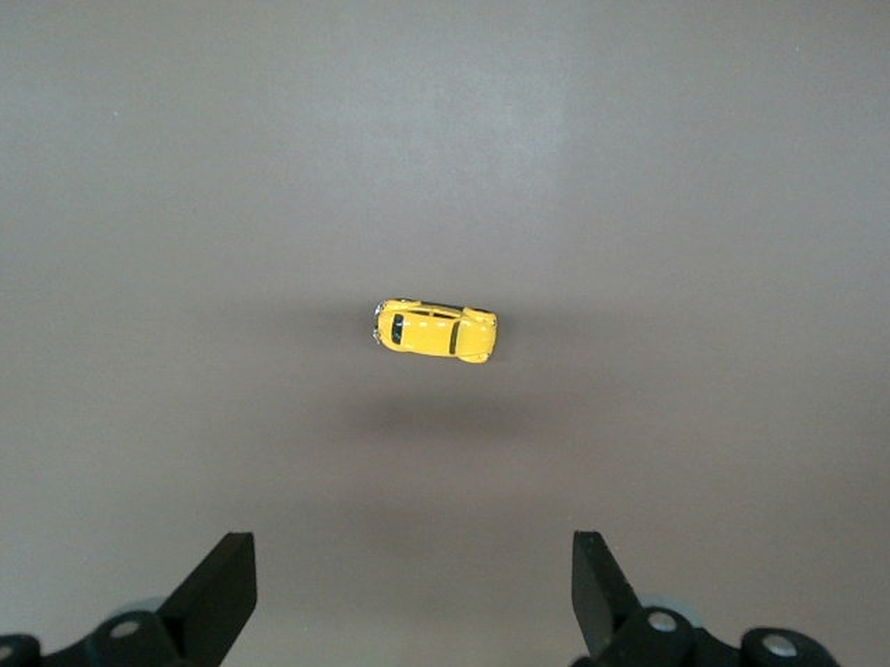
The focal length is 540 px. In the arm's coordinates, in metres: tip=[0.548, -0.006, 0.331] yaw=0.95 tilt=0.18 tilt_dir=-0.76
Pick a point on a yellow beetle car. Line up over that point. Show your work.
Yellow beetle car: at (422, 327)
Going straight down, the gripper lands at: (445, 316)
Gap right in the image ≈ -0.020 m
Gap up in the image ≈ -0.008 m
Image right, in the arm's axes = (cos(yaw), sin(yaw)) = (cos(0.95), sin(0.95)) = (0.582, 0.813)
Image up, in the arm's axes = (-sin(yaw), cos(yaw)) = (-0.813, 0.582)
Move = gap right × image right + gap up × image up = -0.020 × (0.582, 0.813) + (-0.008) × (-0.813, 0.582) = (-0.005, -0.021) m
Target = tip + move = (0.548, -0.006) + (-0.005, -0.021) = (0.543, -0.027) m
Distance to move = √((-0.005)² + (-0.021)²) = 0.022 m
Lined up already (within 0.02 m)? 0.022 ≥ 0.02, so no
